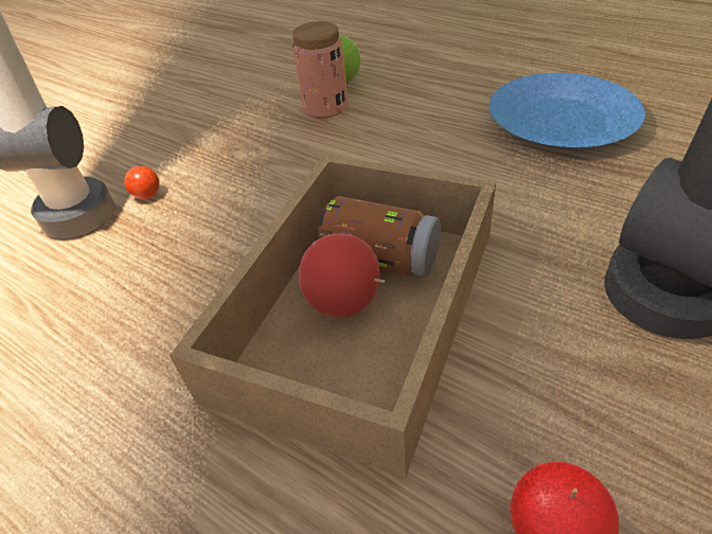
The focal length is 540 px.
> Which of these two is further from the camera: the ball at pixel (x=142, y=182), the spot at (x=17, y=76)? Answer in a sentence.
The ball at pixel (x=142, y=182) is the more distant one.
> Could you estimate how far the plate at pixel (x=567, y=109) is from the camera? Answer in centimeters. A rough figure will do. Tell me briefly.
Estimated at 79 cm.
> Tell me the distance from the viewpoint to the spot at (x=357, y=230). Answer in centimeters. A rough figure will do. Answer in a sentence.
I'd say 55 cm.
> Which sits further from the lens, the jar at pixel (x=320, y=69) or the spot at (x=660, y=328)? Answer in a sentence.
My answer is the jar at pixel (x=320, y=69).
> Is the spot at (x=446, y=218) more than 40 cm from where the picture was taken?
Yes.
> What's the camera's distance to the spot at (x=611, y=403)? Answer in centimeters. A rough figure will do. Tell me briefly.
Roughly 46 cm from the viewpoint.
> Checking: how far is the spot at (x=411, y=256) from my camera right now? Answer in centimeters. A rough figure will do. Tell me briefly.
53 cm, roughly.
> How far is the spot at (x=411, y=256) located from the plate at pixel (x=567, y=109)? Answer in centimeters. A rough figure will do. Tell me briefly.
Straight line: 42 cm.
